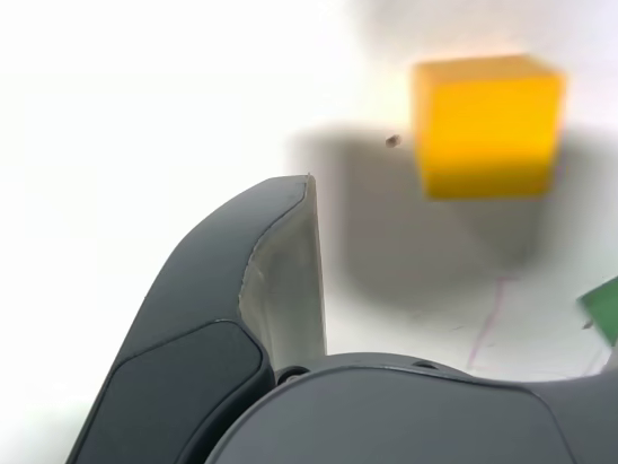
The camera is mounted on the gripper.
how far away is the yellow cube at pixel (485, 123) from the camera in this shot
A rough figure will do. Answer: 0.14 m
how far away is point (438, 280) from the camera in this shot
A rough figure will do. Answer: 0.22 m
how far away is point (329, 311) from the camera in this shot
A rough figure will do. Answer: 0.23 m
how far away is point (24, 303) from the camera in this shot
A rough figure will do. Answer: 0.25 m
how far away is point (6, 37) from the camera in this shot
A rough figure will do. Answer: 0.18 m
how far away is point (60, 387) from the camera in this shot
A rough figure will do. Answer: 0.29 m
